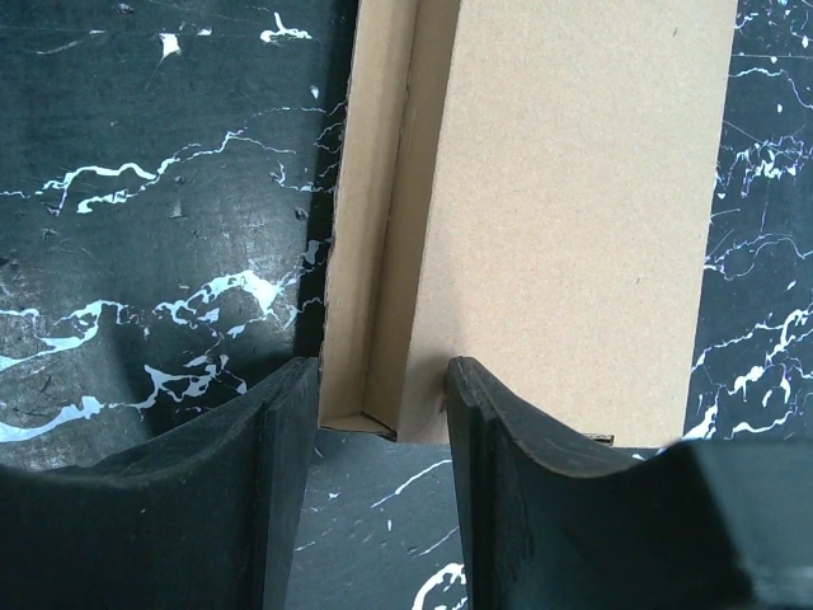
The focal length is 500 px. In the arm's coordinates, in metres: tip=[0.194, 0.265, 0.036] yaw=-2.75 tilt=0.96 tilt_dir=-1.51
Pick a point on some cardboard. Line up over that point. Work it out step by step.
Cardboard: at (524, 202)
Where the gripper would land: (379, 365)
Gap right in the picture ≈ 0.045 m
Gap up in the picture ≈ 0.051 m
Picture right, in the arm's axes = (cos(yaw), sin(yaw)) = (cos(-2.75), sin(-2.75)) = (-0.924, -0.382)
Picture up, in the arm's axes = (-sin(yaw), cos(yaw)) = (0.382, -0.924)
Move = gap right × picture right + gap up × picture up = 0.045 × (-0.924, -0.382) + 0.051 × (0.382, -0.924) = (-0.022, -0.064) m
Goal = tip + move = (0.194, 0.265) + (-0.022, -0.064) = (0.172, 0.201) m
Length of the move = √((-0.022)² + (-0.064)²) = 0.068 m
Lined up before the move (within 0.02 m)? 0.068 ≥ 0.02, so no
